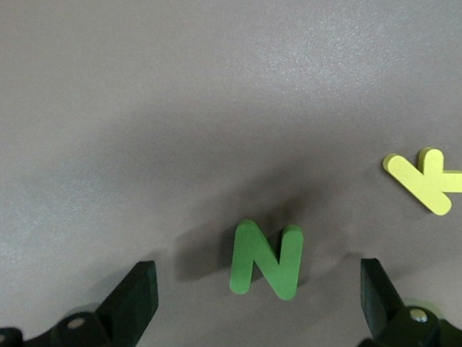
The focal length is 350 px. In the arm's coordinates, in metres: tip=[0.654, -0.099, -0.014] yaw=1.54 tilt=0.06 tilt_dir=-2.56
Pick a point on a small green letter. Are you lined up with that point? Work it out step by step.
Small green letter: pixel (281, 272)
Where the gripper would land: (259, 264)
Offset right in the image ≈ 0.011 m
Offset up in the image ≈ 0.003 m
Image right, in the arm's axes = (cos(yaw), sin(yaw)) = (cos(1.54), sin(1.54)) = (0.031, 1.000)
Image up, in the arm's axes = (-sin(yaw), cos(yaw)) = (-1.000, 0.031)
Move = offset right * image right + offset up * image up = 0.011 * (0.031, 1.000) + 0.003 * (-1.000, 0.031) = (-0.003, 0.011) m
Goal = tip + move = (0.654, -0.099) + (-0.003, 0.011) = (0.651, -0.088) m
Length of the move = sqrt((-0.003)^2 + 0.011^2) = 0.011 m
Lined up (within 0.02 m)? 0.011 < 0.02, so yes
